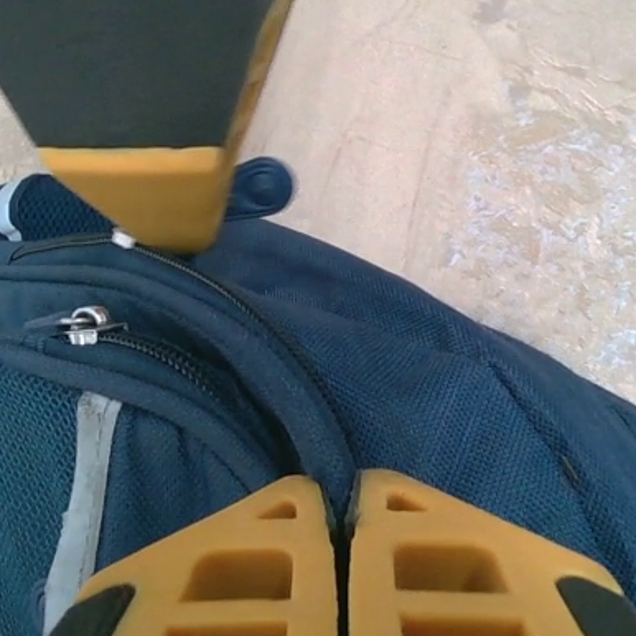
Best lateral move for the gripper to clear the grey-white strip located at column 101, row 419: right.
To come in line with the gripper, the backpack fabric located at column 50, row 394 has to travel across the image to the right.
